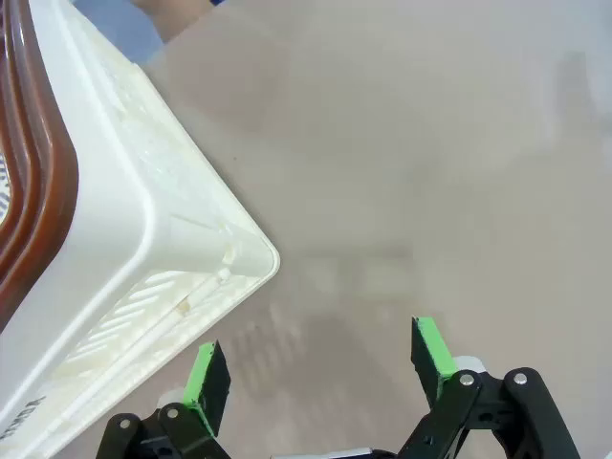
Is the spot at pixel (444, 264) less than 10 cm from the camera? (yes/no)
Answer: no
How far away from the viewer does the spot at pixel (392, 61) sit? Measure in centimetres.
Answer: That's 26.7 cm.
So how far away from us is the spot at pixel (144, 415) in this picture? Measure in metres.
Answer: It's about 0.254 m away.
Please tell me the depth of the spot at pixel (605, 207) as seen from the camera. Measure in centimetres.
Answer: Close to 22.4 cm.
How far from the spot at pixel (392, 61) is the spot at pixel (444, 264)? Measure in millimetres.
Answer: approx 175 mm
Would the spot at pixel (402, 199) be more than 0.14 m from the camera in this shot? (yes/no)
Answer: yes
